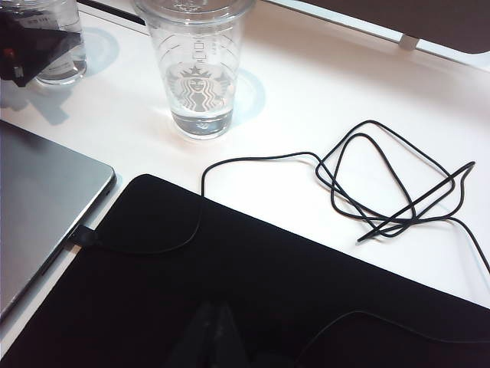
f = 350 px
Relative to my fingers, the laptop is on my left.
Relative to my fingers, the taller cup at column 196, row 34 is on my left.
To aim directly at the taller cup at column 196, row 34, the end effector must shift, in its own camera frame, up.
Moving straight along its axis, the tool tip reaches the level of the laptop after 198 millimetres.
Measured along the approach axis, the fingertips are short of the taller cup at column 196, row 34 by 216 millimetres.
